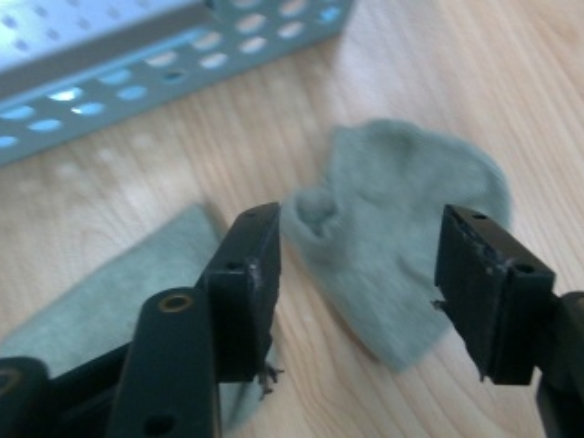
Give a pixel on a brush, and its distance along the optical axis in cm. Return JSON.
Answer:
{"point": null, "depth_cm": null}
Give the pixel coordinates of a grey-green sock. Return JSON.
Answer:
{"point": [400, 247]}
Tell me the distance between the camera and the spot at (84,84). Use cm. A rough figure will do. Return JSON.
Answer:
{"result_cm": 12}
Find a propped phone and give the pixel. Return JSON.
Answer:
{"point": null}
